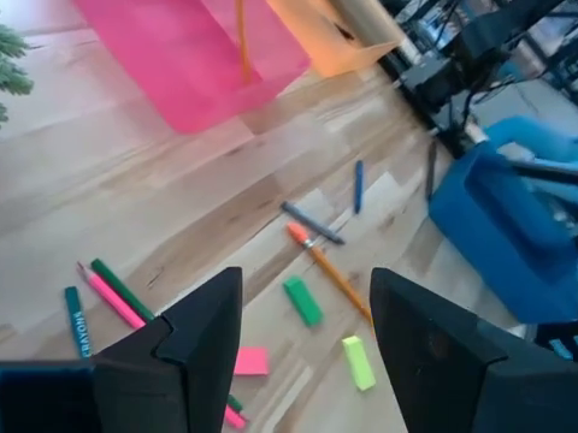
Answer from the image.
Give me the range from the camera to pixel <136, 120>. Reply in plain English.
Answer:
Looking through the camera, pixel <136, 120> is about 37.1cm away.
what depth is pixel <448, 389> at
Reply in plain English.
Answer:
In this image, the depth of pixel <448, 389> is roughly 7.0cm.
I need to know: is pixel <331, 313> nearer the camera than pixel <403, 383> is?
Answer:
No
pixel <6, 343> further than 10cm from cam
Answer:
Yes
Judging from the image, how far is pixel <403, 383> from pixel <213, 355>? Reply in plain English.
Answer:
Pixel <213, 355> lies at a distance from pixel <403, 383> of about 4.3cm.
Tell me the distance from the viewpoint to pixel <520, 214>. Reply in plain English.
Answer:
The distance from the camera to pixel <520, 214> is 68.6cm.
Distance of pixel <213, 355> from the lens? Reply in plain English.
Answer:
The estimated depth of pixel <213, 355> from the camera is 7.3cm.
